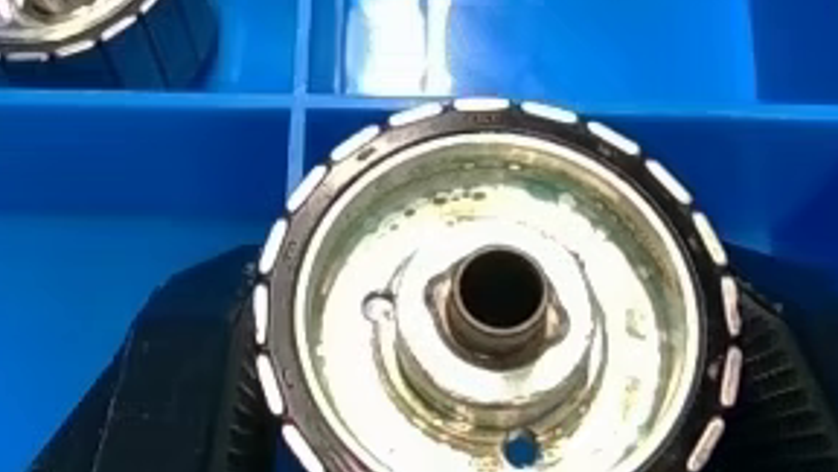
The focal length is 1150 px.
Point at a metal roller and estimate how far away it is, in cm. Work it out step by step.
Pixel: (496, 304)
Edges: (257, 332), (737, 332)
Apparent size = 737 − 257 = 480 px
True size ≈ 3.4 cm
Depth = focal length × true size / apparent size = 1150 × 3.4 / 480 = 8.1 cm
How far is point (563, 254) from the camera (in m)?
0.086
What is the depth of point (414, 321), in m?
0.084
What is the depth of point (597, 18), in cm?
15.0
